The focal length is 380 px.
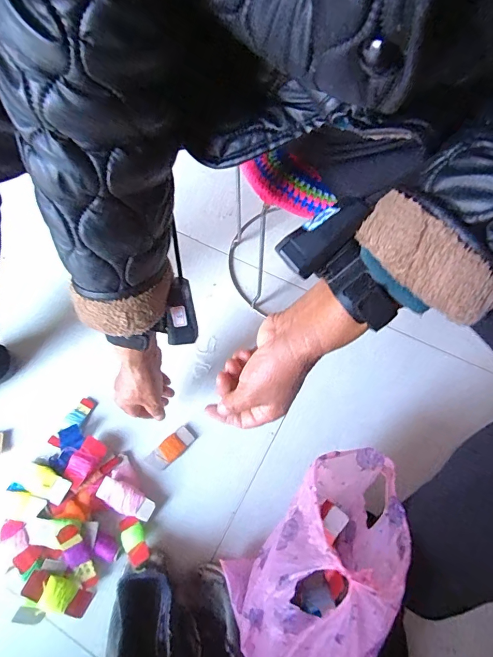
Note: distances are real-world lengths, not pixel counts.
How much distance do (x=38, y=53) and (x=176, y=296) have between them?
23.7cm

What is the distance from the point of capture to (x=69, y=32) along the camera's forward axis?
0.18 m

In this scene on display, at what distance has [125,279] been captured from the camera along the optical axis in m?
0.32

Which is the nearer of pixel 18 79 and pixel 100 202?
pixel 18 79

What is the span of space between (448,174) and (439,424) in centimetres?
45.6

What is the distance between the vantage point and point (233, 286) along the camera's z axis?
0.70 metres

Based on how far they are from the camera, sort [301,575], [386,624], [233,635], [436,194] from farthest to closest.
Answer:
[233,635] → [301,575] → [386,624] → [436,194]

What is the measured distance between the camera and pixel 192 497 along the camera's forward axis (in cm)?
54.2

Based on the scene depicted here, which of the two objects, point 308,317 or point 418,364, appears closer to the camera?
point 308,317

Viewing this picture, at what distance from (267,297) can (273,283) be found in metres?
0.03

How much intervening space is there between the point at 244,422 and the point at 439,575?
0.22 metres

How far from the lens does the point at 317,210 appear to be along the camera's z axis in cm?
44.4

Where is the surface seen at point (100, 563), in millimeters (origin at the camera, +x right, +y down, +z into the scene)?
(-188, 303, 495)

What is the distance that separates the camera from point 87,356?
634mm

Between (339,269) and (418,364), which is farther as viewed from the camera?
(418,364)

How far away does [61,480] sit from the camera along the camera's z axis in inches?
20.70

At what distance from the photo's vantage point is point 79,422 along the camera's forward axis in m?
0.59

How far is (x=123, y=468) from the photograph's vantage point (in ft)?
1.81

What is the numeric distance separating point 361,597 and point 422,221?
0.933 feet

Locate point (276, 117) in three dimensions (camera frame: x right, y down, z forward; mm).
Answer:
(23, -162, 294)

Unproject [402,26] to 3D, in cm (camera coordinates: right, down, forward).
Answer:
(5.5, -10.6, 13.5)

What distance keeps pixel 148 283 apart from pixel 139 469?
12.83 inches

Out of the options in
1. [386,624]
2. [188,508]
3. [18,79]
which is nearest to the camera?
[18,79]
